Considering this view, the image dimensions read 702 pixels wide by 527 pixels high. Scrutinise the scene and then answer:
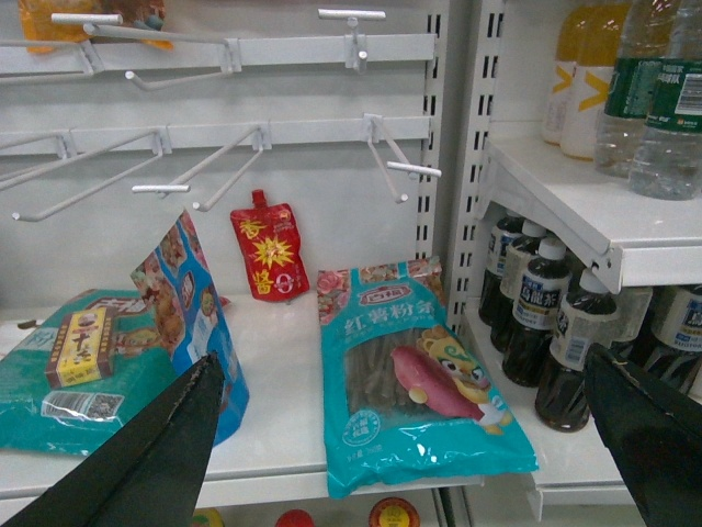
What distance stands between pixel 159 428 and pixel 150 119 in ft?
1.986

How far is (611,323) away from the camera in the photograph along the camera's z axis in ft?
1.530

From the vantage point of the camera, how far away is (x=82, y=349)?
49.1 cm

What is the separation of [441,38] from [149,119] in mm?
397

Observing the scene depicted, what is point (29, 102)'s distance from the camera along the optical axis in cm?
56.1

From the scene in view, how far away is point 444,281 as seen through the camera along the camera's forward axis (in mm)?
798

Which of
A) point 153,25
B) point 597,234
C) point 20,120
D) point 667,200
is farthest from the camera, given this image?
point 20,120

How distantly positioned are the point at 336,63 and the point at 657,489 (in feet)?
1.926

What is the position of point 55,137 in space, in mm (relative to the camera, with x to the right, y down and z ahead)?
(-395, -179, 571)

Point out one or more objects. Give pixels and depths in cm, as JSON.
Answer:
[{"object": "cartoon bear", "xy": [452, 355], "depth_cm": 53.3}]

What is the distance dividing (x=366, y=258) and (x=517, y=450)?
1.282 feet

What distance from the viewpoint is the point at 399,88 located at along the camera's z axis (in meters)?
0.596

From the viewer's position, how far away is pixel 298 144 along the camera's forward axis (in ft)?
2.039

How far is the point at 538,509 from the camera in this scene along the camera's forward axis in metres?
0.479

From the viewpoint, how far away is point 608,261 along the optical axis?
34.4cm

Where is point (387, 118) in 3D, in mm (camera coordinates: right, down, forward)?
(38, -217, 610)

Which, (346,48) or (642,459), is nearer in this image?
(642,459)

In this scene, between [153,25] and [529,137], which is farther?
[529,137]
